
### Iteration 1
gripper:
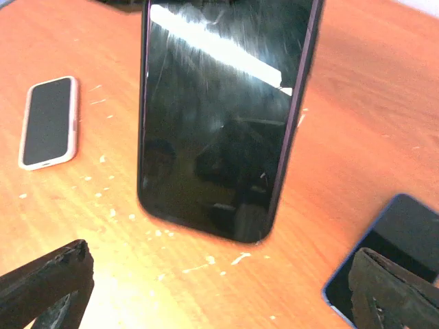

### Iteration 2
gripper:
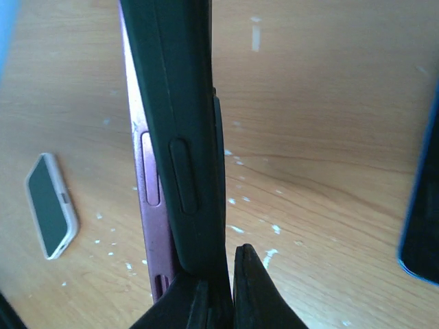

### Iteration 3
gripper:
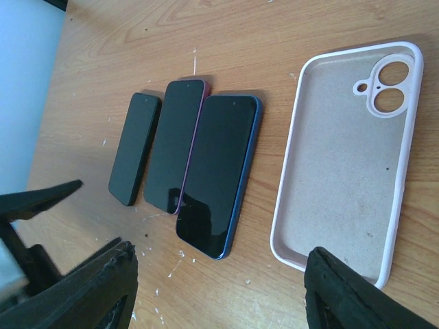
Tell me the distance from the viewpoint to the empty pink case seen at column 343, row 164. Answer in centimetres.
17.7cm.
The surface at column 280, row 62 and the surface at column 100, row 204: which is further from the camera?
The surface at column 100, row 204.
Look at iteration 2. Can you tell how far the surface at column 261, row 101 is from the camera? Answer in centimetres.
23.1cm.
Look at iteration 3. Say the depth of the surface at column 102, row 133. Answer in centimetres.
44.6cm.
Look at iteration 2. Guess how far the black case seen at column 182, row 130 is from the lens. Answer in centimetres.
5.0cm.
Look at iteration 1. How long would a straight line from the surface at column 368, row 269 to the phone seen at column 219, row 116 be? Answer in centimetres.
8.1cm.
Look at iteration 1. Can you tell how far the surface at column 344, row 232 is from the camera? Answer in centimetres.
28.9cm.
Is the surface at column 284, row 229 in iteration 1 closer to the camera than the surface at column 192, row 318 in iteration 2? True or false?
False.
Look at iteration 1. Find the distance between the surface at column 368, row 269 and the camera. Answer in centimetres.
8.5cm.
